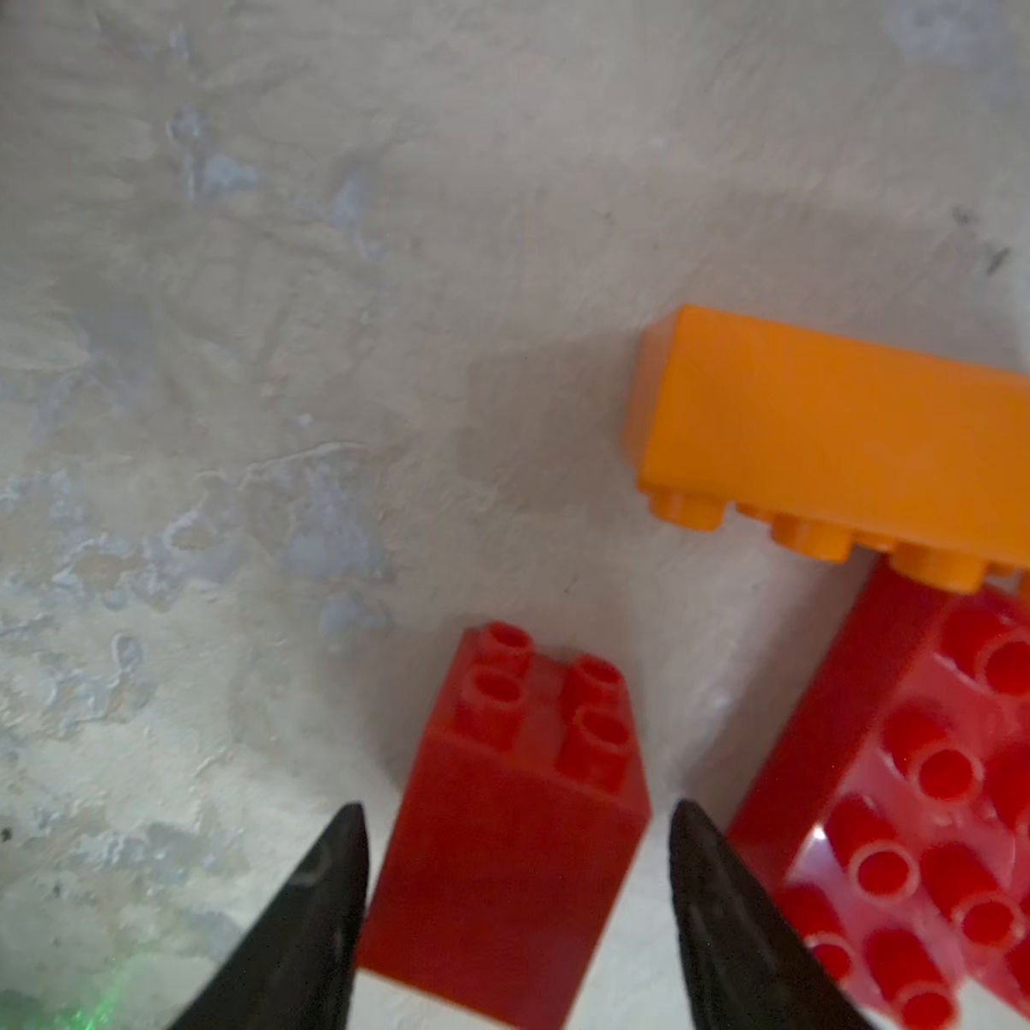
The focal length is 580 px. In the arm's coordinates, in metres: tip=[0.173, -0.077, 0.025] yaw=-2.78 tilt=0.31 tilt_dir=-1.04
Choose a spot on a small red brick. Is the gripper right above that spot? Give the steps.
Small red brick: pixel (507, 855)
Spot straight below the gripper: (521, 825)
Offset right in the image: about 0.000 m
Offset up in the image: about 0.009 m (measured in the arm's xy plane; from this camera angle, the point appears below the landing spot)
Image right, in the arm's axes = (cos(yaw), sin(yaw)) = (cos(-2.78), sin(-2.78)) = (-0.935, -0.354)
Image up, in the arm's axes = (-sin(yaw), cos(yaw)) = (0.354, -0.935)
Move = offset right * image right + offset up * image up = 0.000 * (-0.935, -0.354) + 0.009 * (0.354, -0.935) = (0.003, -0.008) m
Goal = tip + move = (0.173, -0.077) + (0.003, -0.008) = (0.176, -0.085) m
Length of the move = sqrt(0.003^2 + (-0.008)^2) = 0.009 m
Lined up (within 0.02 m)? 0.009 < 0.02, so yes
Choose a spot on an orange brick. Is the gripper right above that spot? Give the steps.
Orange brick: pixel (947, 456)
Spot straight below the gripper: (521, 825)
Offset right in the image: about 0.048 m
Offset up in the image: about 0.060 m
Image right, in the arm's axes = (cos(yaw), sin(yaw)) = (cos(-2.78), sin(-2.78)) = (-0.935, -0.354)
Image up, in the arm's axes = (-sin(yaw), cos(yaw)) = (0.354, -0.935)
Move = offset right * image right + offset up * image up = 0.048 * (-0.935, -0.354) + 0.060 * (0.354, -0.935) = (-0.024, -0.073) m
Goal = tip + move = (0.173, -0.077) + (-0.024, -0.073) = (0.149, -0.150) m
Length of the move = sqrt((-0.024)^2 + (-0.073)^2) = 0.077 m
Lined up (within 0.02 m)? 0.077 >= 0.02, so no
